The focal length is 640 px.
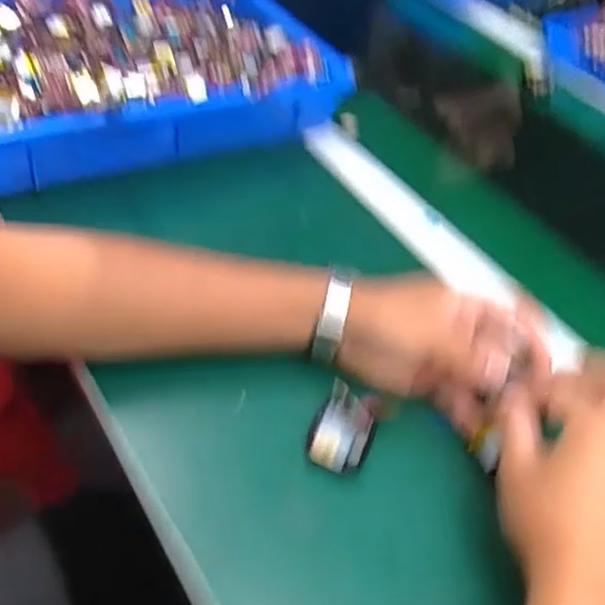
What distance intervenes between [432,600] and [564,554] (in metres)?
0.086

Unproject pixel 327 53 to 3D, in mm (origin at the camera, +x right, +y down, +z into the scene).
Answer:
(24, -241, 636)

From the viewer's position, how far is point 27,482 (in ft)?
2.638

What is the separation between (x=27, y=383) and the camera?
0.774m

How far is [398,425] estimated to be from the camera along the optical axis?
41.0cm

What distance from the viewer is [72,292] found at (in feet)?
1.204

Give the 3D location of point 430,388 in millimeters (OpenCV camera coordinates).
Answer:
(84, 57, 420)

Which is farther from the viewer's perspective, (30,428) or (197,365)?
(30,428)

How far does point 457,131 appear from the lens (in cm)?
123.4

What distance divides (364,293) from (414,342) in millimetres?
45

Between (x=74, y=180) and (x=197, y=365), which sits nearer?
(x=197, y=365)

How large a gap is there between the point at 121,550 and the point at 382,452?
0.397 m

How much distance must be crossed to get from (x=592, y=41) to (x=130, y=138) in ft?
2.174

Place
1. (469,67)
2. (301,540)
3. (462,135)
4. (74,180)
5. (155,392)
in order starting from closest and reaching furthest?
(301,540), (155,392), (74,180), (469,67), (462,135)

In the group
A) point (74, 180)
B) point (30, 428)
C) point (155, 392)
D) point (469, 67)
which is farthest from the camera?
point (469, 67)

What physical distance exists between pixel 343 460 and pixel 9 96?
1.287 feet

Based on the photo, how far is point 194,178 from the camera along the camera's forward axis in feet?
1.863

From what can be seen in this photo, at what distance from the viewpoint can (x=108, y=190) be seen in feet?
1.823

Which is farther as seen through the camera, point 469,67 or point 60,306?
point 469,67

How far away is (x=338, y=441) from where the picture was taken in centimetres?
39.2

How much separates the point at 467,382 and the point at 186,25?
500 millimetres

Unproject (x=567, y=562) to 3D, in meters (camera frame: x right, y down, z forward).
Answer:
(0.121, 0.119, 0.287)

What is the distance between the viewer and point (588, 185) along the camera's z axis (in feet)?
4.100
